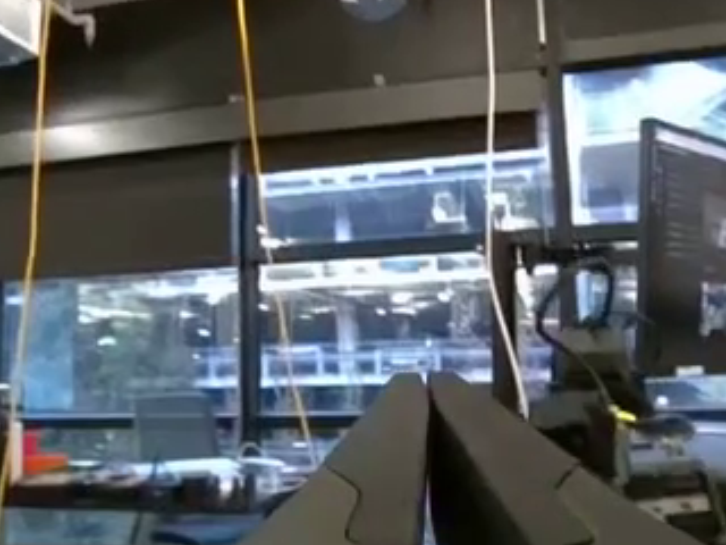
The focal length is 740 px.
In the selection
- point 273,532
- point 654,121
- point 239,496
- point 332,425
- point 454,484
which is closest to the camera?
point 273,532

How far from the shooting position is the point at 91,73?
3559 millimetres

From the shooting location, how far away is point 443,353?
3352mm

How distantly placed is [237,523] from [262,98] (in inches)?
72.77

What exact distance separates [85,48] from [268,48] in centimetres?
95.7

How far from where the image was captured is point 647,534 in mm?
62

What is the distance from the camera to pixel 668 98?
3.11 m

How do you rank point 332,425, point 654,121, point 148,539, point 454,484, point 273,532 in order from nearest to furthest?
point 273,532 → point 454,484 → point 654,121 → point 148,539 → point 332,425

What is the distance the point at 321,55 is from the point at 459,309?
1.31m

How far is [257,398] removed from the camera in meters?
3.49

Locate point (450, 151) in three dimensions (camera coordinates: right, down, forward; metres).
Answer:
(0.384, -0.538, 3.268)

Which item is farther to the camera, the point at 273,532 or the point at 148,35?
the point at 148,35

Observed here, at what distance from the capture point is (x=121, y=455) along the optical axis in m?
3.56

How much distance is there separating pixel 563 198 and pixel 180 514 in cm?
199.0

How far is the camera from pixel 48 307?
12.194ft

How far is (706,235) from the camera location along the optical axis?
111.2 centimetres

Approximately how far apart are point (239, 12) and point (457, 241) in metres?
1.47

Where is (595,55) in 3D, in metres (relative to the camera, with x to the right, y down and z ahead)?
(0.961, -0.898, 3.052)

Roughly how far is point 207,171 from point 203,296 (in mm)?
604

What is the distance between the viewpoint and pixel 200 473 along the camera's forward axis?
217.0 cm

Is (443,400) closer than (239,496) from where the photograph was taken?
Yes

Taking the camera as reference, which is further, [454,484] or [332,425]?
[332,425]

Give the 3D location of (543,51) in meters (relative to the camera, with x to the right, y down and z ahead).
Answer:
(0.761, -0.936, 3.118)
